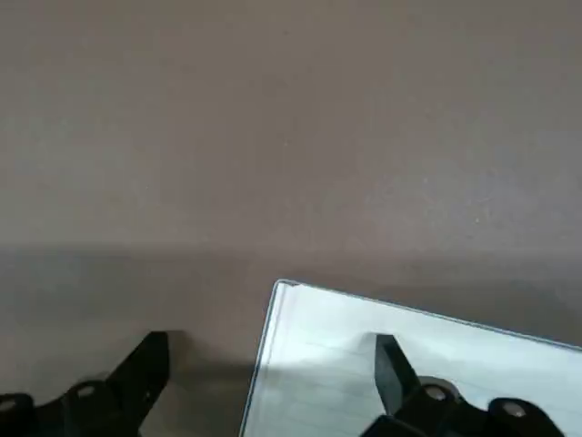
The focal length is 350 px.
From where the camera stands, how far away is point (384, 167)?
0.505ft

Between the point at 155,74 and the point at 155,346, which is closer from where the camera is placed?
the point at 155,346

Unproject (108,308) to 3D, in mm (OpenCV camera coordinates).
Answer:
(-79, 36, 150)

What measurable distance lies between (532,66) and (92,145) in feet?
0.653

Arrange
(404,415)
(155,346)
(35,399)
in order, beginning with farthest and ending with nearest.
(35,399) > (155,346) > (404,415)

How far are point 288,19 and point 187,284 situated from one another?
0.125m

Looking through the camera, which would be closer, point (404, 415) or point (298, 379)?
point (404, 415)

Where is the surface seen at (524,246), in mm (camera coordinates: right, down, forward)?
(101, 10, 153)

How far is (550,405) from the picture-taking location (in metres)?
0.136

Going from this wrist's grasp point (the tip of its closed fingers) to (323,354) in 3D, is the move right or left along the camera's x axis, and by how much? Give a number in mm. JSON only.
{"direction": "right", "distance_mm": 21}

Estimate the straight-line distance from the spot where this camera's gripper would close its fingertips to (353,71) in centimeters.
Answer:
12.3

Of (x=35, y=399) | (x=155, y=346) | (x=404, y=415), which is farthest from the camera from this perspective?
(x=35, y=399)

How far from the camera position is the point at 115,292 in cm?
15.0

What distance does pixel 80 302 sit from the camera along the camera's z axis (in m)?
0.150

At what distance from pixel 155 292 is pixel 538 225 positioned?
0.554ft

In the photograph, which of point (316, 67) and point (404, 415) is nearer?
point (404, 415)

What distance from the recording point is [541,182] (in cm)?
15.4

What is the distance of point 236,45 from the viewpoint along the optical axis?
156 millimetres

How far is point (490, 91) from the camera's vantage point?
0.156 meters

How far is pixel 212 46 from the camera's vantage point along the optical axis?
6.15 inches

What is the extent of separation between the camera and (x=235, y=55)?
0.156 metres

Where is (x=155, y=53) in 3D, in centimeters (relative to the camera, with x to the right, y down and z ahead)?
(-6.1, -7.6, 15.6)

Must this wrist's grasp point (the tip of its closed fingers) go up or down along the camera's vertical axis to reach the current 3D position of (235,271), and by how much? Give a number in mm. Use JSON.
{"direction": "up", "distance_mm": 30}

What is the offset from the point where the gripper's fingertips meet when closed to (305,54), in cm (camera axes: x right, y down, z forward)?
(1.4, -12.6, 0.0)

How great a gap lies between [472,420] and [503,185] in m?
0.103

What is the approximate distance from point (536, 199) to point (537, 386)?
77 mm

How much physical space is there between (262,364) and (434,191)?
10.4cm
